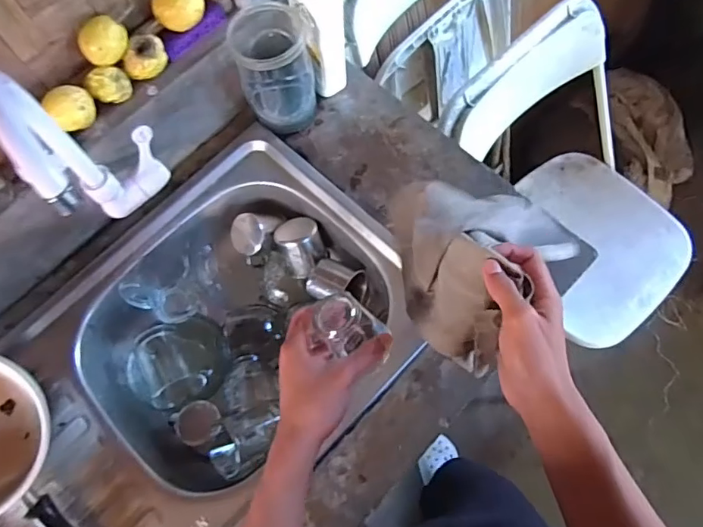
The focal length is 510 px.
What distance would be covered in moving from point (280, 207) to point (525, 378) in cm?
50.1

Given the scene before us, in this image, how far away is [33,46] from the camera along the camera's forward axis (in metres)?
0.595

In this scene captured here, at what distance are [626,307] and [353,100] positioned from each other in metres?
0.728

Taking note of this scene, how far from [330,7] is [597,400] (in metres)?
1.264

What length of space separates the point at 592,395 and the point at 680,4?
122.0cm

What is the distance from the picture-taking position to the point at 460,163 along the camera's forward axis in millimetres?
714

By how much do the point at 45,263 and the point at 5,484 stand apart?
0.279 metres

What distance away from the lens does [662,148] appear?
1.589 meters

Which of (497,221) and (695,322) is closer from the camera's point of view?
(497,221)

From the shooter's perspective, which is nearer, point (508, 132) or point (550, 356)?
point (550, 356)

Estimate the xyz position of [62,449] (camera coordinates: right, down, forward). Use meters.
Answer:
(-0.354, 0.228, 0.623)

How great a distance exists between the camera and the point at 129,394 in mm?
713

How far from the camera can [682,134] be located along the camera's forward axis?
1651mm

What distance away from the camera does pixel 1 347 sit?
27.09 inches

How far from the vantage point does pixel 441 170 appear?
71.3 cm

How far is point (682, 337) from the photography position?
1442mm

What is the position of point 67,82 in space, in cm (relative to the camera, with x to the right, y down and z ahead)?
(-35.0, -22.2, 62.5)

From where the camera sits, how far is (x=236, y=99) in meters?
0.742

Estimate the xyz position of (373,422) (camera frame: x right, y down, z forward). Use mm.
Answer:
(25, 187, 598)

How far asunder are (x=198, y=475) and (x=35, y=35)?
59.3cm

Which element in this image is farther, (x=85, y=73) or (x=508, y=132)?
(x=508, y=132)

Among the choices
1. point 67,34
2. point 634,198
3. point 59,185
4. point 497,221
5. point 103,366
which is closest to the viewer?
point 59,185

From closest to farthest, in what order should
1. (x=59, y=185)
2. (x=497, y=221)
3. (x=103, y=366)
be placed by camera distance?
1. (x=59, y=185)
2. (x=497, y=221)
3. (x=103, y=366)
